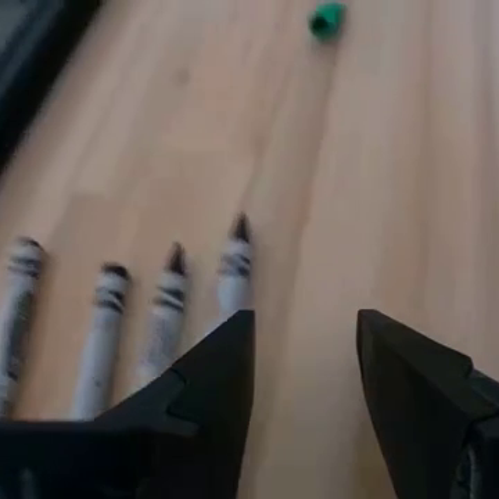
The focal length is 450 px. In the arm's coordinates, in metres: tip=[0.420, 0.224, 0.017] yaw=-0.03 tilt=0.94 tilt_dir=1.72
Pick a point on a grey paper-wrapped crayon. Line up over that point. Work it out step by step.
Grey paper-wrapped crayon: pixel (168, 305)
Going straight down, the gripper lands at: (325, 351)
Gap right in the image: about -0.043 m
Gap up in the image: about 0.015 m
Image right, in the arm's axes = (cos(yaw), sin(yaw)) = (cos(-0.03), sin(-0.03)) = (1.000, -0.030)
Image up, in the arm's axes = (-sin(yaw), cos(yaw)) = (0.030, 1.000)
Move = gap right * image right + gap up * image up = -0.043 * (1.000, -0.030) + 0.015 * (0.030, 1.000) = (-0.043, 0.016) m
New position = tip + move = (0.420, 0.224) + (-0.043, 0.016) = (0.377, 0.240) m
Distance to move = sqrt((-0.043)^2 + 0.016^2) = 0.046 m
Already lined up (within 0.02 m)? 0.046 >= 0.02, so no
